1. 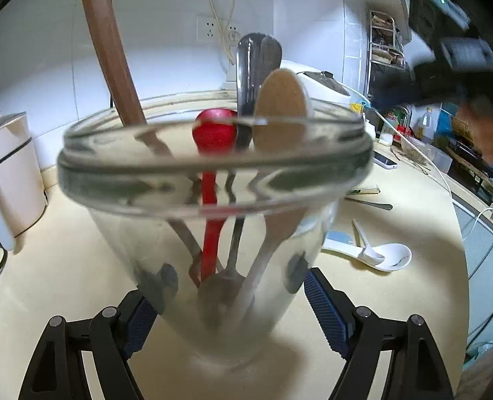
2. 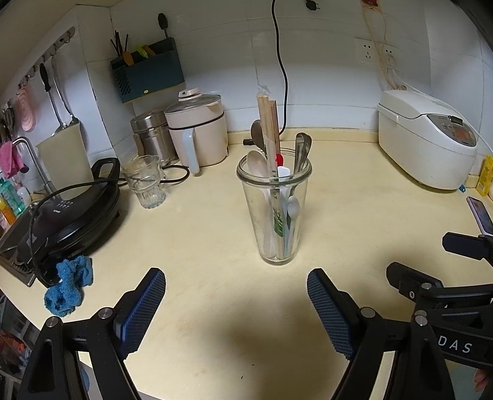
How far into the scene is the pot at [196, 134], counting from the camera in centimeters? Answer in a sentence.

Measured from the camera, the pot at [196, 134] is 55.4 cm away.

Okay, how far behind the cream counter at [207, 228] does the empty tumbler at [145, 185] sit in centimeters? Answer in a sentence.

Along the optical axis, the empty tumbler at [145, 185] is offset behind the cream counter at [207, 228] by 7.9 cm.

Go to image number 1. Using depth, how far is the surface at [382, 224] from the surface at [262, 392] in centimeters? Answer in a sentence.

A straight line from the surface at [382, 224] to the surface at [262, 392] would be 26.6 cm long.

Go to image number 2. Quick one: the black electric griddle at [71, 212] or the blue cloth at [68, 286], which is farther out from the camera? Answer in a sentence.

From the camera's viewpoint, the farther of the blue cloth at [68, 286] and the black electric griddle at [71, 212] is the black electric griddle.

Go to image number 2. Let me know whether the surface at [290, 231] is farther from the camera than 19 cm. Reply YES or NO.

YES

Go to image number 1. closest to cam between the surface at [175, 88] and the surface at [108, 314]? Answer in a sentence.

When the surface at [175, 88] and the surface at [108, 314] are compared by distance to the camera, the closer is the surface at [108, 314].

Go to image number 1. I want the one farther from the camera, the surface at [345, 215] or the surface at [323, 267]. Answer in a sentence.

Ranking the surface at [345, 215] and the surface at [323, 267] by depth, the farther comes out as the surface at [345, 215].

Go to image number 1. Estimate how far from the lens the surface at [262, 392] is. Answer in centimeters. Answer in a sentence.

In camera coordinates, the surface at [262, 392] has a depth of 9.8 cm.

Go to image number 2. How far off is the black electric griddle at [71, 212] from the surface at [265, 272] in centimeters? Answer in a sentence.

The estimated distance from the black electric griddle at [71, 212] to the surface at [265, 272] is 44.4 cm.

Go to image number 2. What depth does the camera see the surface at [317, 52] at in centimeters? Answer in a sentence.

The z-distance from the camera to the surface at [317, 52] is 51.3 cm.

